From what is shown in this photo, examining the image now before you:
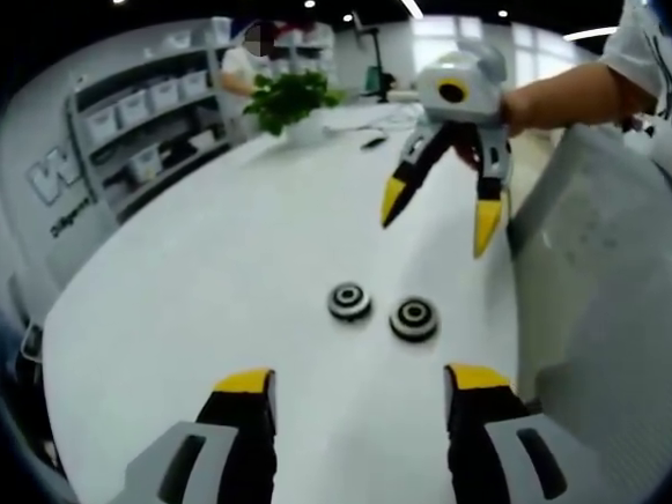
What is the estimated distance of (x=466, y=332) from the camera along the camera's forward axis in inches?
7.56

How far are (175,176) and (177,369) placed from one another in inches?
97.68

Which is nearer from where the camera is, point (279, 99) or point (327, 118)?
point (279, 99)

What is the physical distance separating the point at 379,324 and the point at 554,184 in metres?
0.282

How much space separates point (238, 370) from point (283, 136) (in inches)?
43.91

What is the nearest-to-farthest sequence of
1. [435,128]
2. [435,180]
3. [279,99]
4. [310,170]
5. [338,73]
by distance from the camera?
[435,128] < [435,180] < [310,170] < [279,99] < [338,73]

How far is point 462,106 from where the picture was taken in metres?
0.165

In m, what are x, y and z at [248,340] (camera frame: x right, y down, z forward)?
(-0.092, 0.091, 0.232)

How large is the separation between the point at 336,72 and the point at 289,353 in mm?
4746

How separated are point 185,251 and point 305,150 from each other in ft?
1.687

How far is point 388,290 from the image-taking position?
0.250 metres

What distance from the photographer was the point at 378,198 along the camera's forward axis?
408 mm

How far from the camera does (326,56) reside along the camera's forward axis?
321.5 centimetres

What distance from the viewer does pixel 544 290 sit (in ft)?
0.656

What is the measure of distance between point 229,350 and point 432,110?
1.021 feet

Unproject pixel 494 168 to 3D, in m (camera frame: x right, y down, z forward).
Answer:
(0.135, -0.074, 0.172)

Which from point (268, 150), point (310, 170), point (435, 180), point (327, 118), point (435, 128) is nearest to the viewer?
point (435, 128)

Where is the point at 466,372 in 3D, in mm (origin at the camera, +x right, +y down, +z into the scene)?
(54, 51, 84)

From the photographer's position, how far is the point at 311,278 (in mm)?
287

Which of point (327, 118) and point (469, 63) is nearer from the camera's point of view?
point (469, 63)

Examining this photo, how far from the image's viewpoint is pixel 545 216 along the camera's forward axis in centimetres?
23.3

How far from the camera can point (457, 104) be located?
0.165 m

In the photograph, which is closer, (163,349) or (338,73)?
(163,349)
